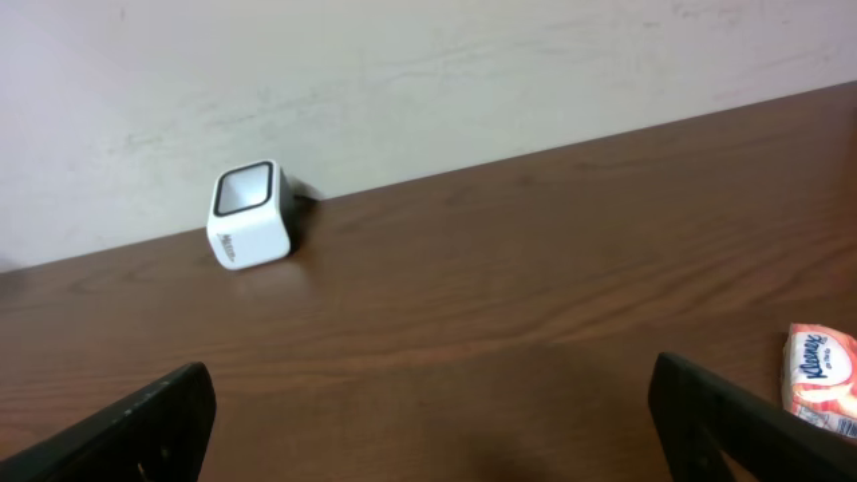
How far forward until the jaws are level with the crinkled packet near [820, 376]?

around 10 centimetres

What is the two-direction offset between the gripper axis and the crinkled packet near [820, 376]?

right: 20 centimetres, down: 8 centimetres

